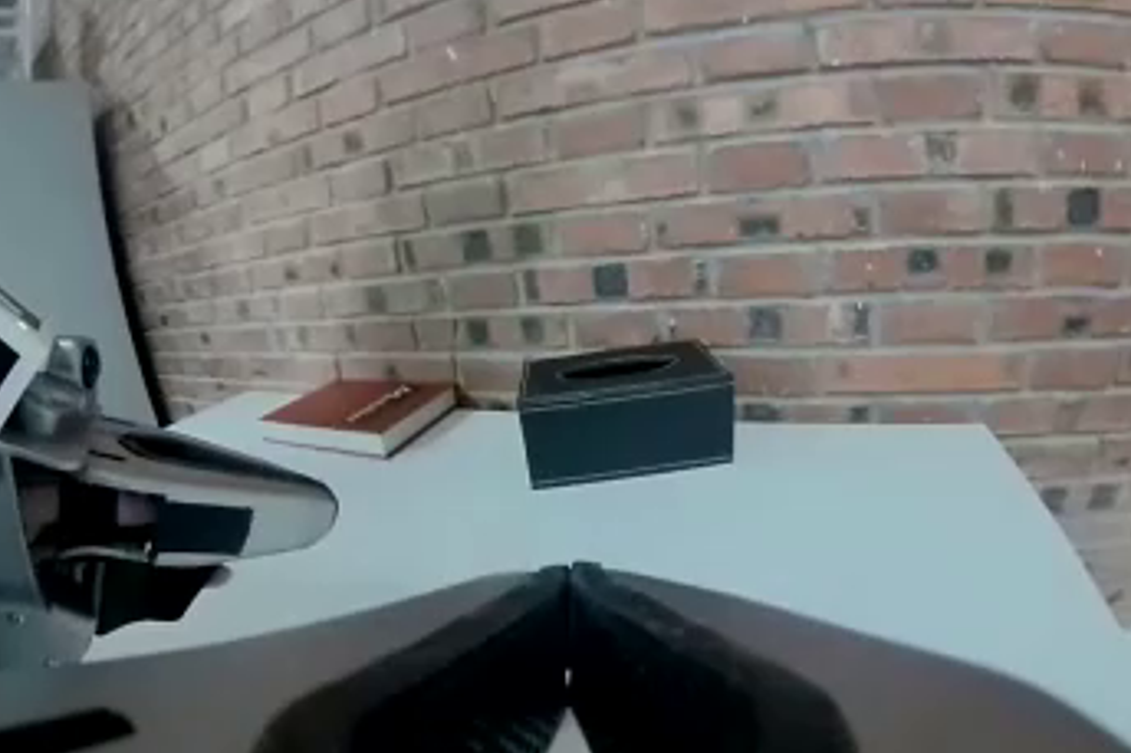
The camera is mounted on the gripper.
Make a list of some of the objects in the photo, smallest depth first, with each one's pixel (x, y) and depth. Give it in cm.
- black tissue box: [669, 406]; 44.1 cm
- brown book: [379, 419]; 58.9 cm

